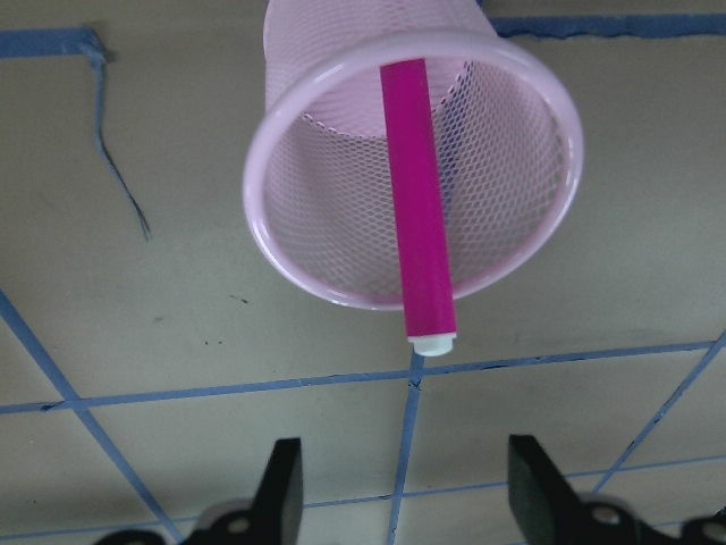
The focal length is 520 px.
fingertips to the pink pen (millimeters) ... 80
